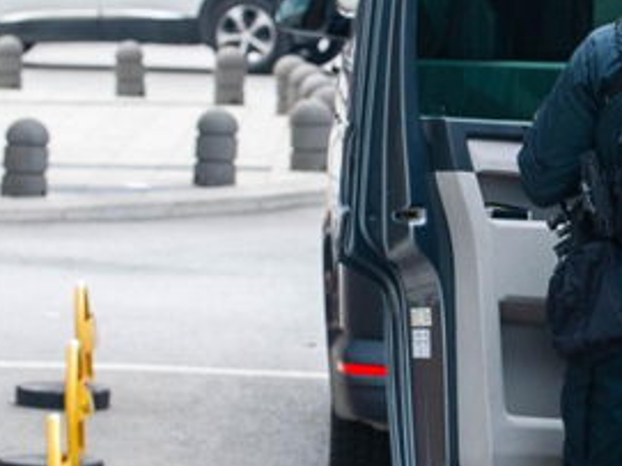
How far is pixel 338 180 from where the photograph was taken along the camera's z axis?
720 cm

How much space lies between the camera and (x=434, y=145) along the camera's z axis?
6316 mm

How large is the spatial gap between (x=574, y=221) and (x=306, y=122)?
12.3m

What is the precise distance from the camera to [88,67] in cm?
2808

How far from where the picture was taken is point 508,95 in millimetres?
6880

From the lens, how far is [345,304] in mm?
7646

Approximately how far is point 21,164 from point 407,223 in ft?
32.5

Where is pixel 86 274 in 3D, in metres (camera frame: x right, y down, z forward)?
(-1.13, 0.21, 13.66)

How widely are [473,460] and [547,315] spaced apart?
1.73 feet

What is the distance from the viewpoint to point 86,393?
27.7ft

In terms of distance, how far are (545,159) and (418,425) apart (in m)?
0.94

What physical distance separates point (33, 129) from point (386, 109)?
32.3 feet

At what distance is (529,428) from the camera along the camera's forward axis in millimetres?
6126

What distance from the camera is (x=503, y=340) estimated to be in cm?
621

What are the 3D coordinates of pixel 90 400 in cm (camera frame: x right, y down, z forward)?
(-75, 57, 924)

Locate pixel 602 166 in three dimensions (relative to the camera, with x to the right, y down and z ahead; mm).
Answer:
(604, -138, 5607)

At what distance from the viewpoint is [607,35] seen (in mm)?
5635
